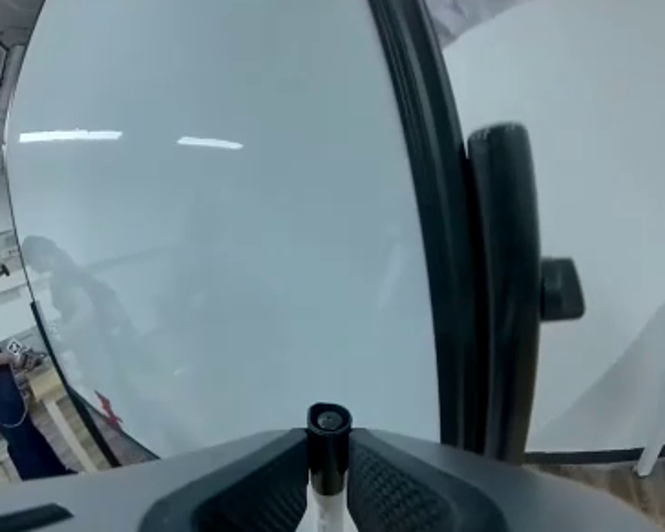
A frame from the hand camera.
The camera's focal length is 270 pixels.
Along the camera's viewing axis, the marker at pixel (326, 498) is 95 millimeters out.
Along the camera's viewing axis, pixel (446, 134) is 94 millimeters out.
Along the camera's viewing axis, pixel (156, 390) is 266 millimeters out.
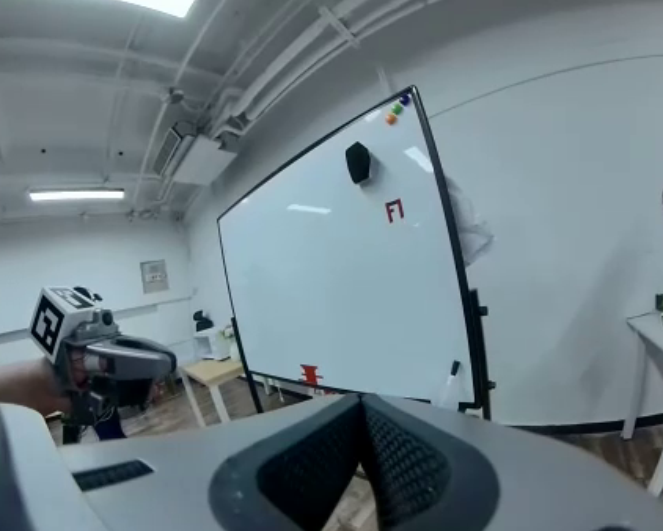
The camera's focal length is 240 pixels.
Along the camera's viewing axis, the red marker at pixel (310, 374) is 915 millimeters out.
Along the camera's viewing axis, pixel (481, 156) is 1189 millimeters out.
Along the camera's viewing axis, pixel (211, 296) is 3664 millimeters out.
